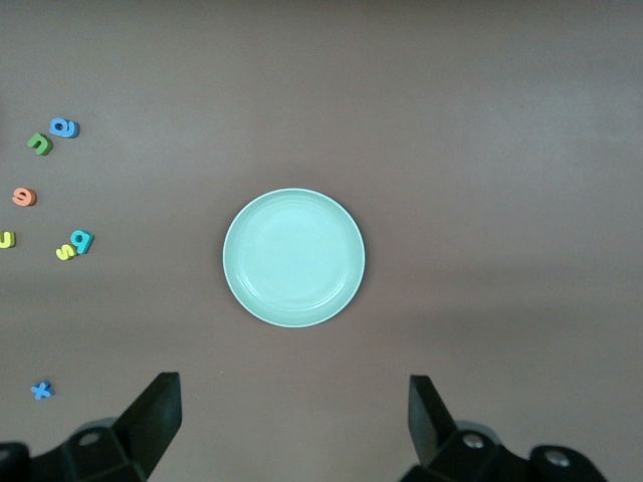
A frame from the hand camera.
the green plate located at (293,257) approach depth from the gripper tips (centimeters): 40
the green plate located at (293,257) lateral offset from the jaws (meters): left by 0.03
